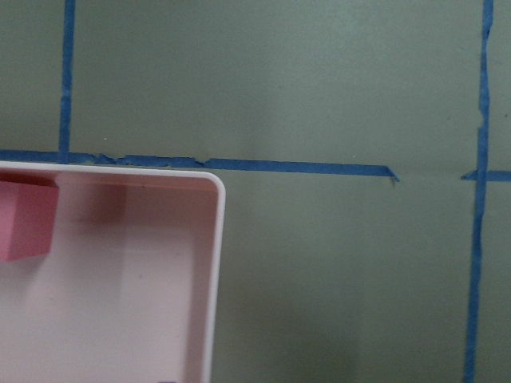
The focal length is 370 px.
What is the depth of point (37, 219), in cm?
31.9
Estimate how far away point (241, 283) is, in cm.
35.0
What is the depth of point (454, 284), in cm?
35.1
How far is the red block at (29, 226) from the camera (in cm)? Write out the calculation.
True span ≈ 6.2 cm
Opposite edges: (29, 184), (29, 256)
Span in pixels = 256 − 184 = 72 px
Depth = focal length × true span ÷ span in pixels = 370 × 6.2 ÷ 72 = 31.9 cm
